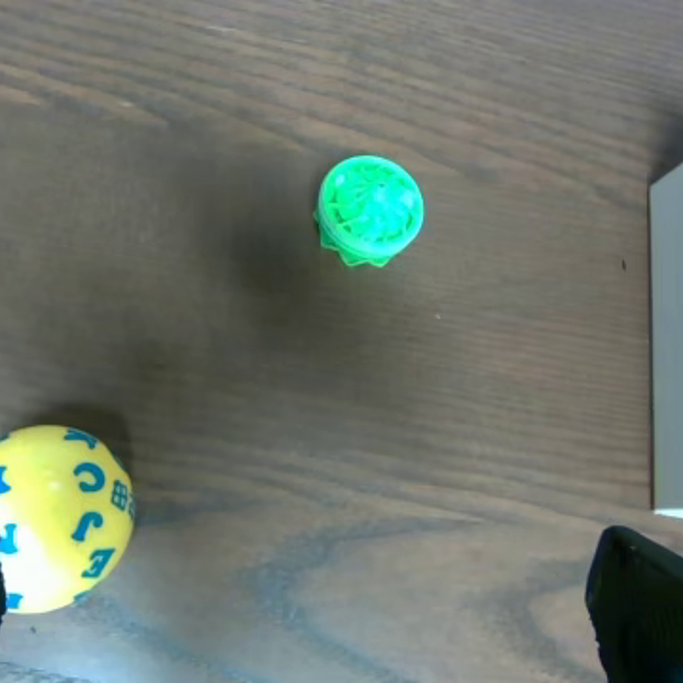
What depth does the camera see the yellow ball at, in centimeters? 20.2 cm
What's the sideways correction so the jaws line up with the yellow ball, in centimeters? 8.0 cm to the left
